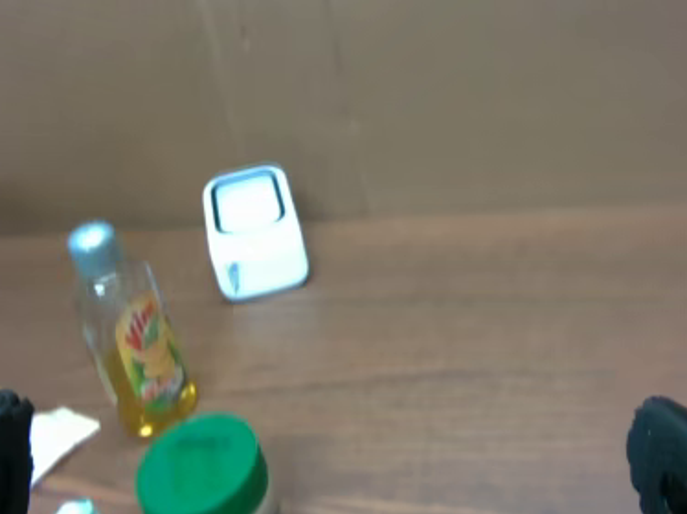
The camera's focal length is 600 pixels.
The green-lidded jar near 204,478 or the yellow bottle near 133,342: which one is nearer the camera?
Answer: green-lidded jar
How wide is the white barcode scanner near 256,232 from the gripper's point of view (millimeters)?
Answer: 92
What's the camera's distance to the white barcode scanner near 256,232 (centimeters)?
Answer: 58.0
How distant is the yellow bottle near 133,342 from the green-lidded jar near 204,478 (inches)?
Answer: 5.6
